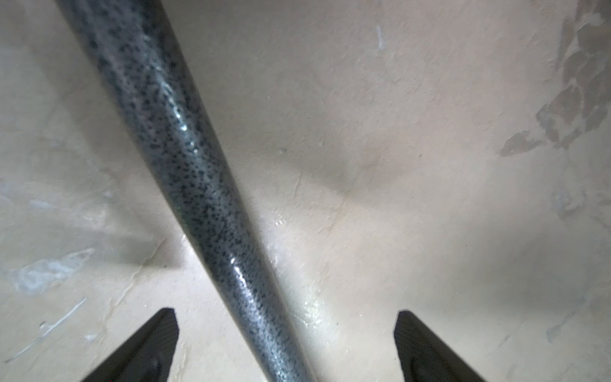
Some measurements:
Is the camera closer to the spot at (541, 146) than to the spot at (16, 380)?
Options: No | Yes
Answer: No
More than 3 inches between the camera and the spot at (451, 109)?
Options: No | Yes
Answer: Yes
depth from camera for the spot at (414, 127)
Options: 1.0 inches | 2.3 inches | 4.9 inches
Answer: 4.9 inches
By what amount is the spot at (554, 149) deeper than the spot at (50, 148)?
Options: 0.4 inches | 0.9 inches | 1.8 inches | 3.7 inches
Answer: 3.7 inches
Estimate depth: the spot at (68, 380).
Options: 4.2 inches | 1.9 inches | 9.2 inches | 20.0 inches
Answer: 4.2 inches
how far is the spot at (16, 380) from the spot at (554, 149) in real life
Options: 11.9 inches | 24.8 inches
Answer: 11.9 inches
